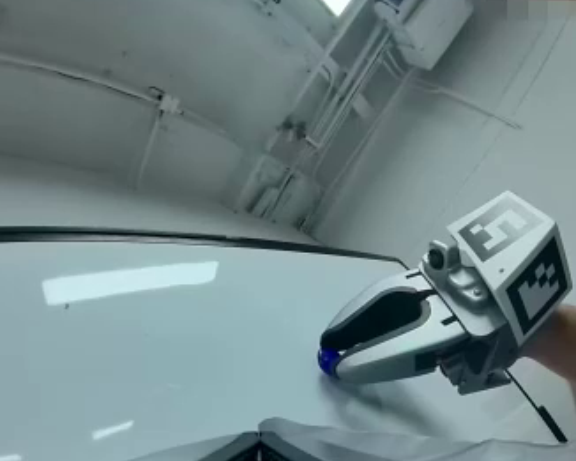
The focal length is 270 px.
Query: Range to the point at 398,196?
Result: 236.3 cm
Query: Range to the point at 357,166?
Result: 264.0 cm
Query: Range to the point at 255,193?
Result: 214.8 cm
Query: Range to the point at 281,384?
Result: 17.1 cm
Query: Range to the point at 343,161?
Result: 263.9 cm
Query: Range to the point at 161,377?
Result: 13.2 cm
